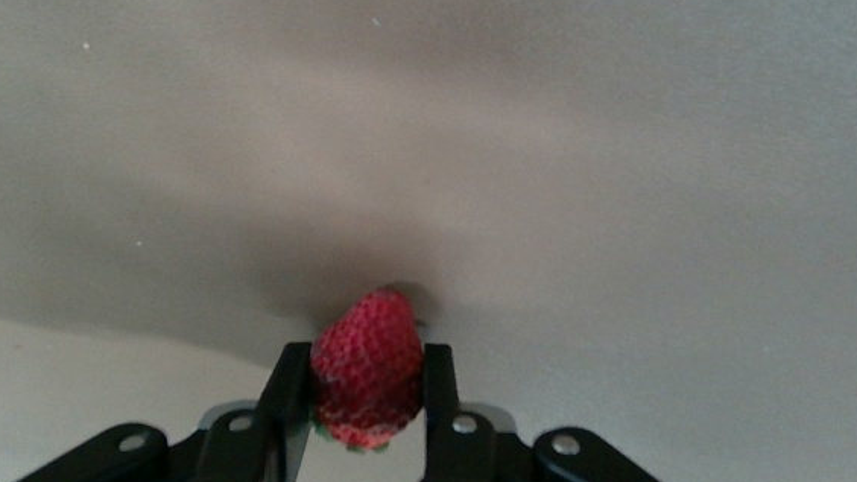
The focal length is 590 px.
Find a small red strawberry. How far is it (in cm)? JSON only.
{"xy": [366, 359], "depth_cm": 14.2}
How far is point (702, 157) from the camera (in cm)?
13.1
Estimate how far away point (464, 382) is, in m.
0.169
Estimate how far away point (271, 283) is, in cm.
15.3
